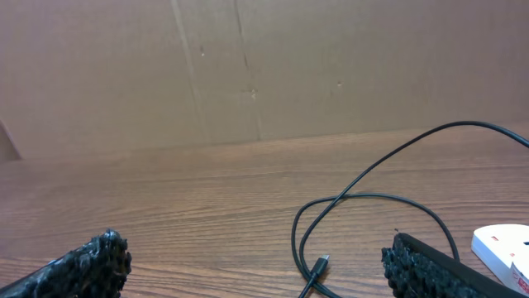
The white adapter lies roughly 299 mm from the fingertips.
